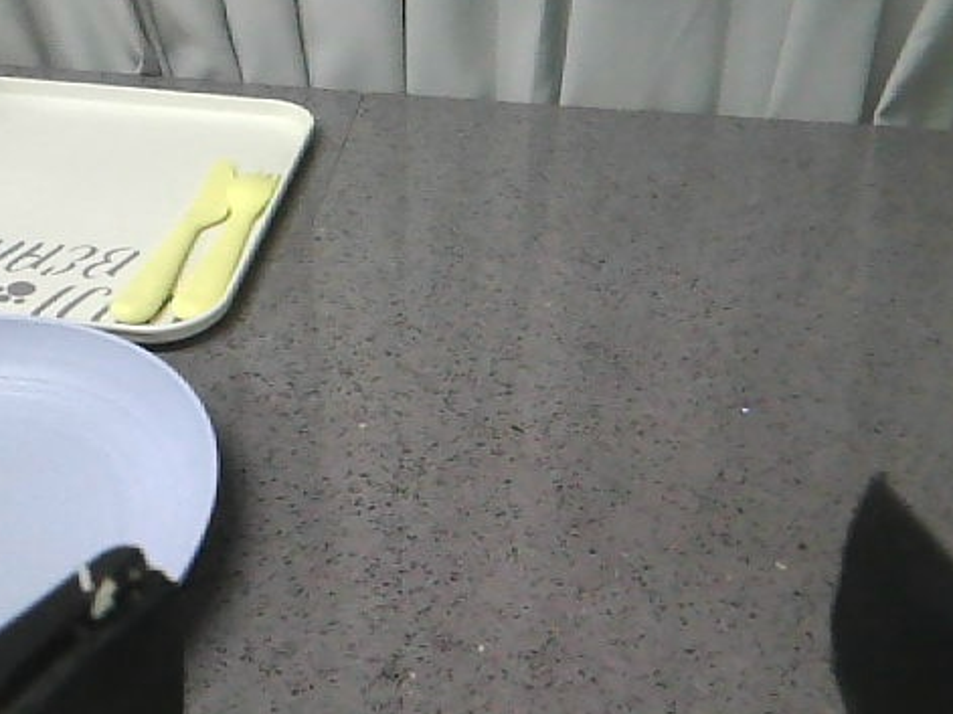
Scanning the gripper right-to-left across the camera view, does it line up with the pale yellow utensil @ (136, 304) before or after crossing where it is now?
after
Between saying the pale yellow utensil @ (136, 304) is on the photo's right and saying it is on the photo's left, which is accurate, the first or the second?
the second
